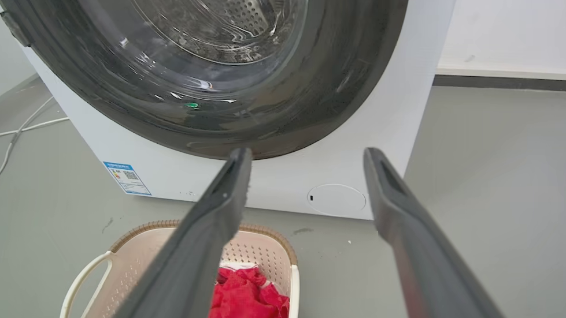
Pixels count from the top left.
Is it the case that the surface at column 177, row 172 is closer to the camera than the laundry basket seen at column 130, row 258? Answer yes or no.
No
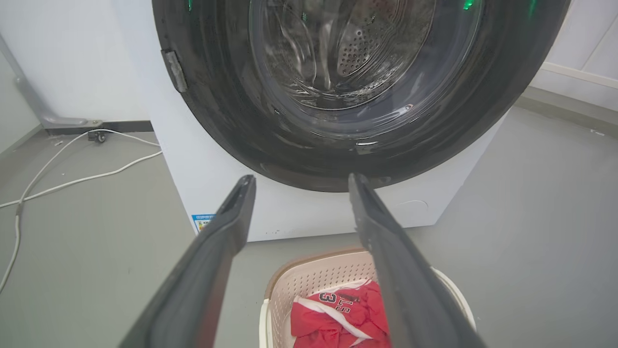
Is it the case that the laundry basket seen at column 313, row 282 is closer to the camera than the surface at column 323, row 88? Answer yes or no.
No
